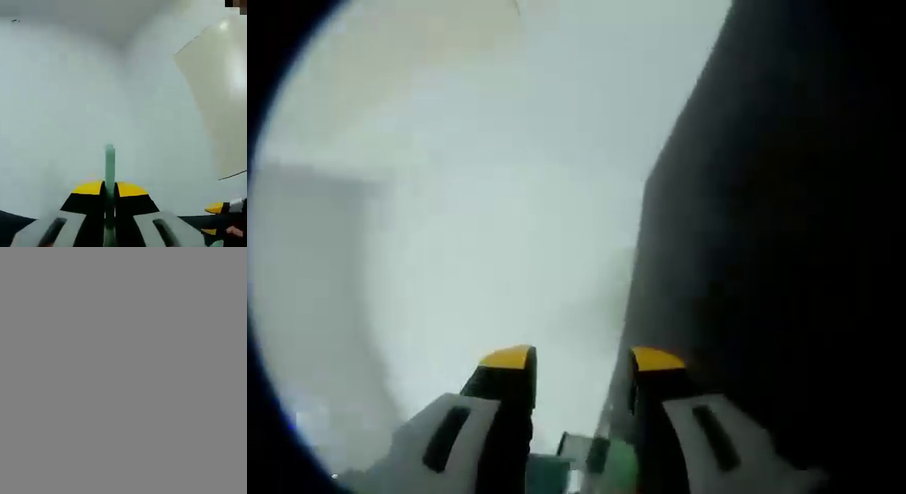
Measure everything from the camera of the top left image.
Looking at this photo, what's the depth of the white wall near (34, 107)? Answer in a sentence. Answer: Along the camera's viewing axis, the white wall near (34, 107) is 0.578 metres out.
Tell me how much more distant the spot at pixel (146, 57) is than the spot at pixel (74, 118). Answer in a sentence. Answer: The camera's distance to the spot at pixel (146, 57) is greater than its distance to the spot at pixel (74, 118) by 0.276 metres.
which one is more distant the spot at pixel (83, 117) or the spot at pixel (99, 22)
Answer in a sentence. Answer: Of the spot at pixel (83, 117) and the spot at pixel (99, 22), the one farther from the camera is the spot at pixel (99, 22).
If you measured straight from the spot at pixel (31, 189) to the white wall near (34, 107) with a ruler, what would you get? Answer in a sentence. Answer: In the real scene, the spot at pixel (31, 189) and the white wall near (34, 107) are separated by 0.444 metres, point to point.
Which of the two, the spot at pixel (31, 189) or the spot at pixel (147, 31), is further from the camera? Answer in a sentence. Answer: Of the spot at pixel (31, 189) and the spot at pixel (147, 31), the one with the larger depth is the spot at pixel (147, 31).
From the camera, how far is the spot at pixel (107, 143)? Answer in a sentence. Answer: In camera coordinates, the spot at pixel (107, 143) has a depth of 0.788 metres.
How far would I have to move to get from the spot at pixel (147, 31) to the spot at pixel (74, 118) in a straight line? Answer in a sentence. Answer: distance from the spot at pixel (147, 31) to the spot at pixel (74, 118) is roughly 1.122 metres
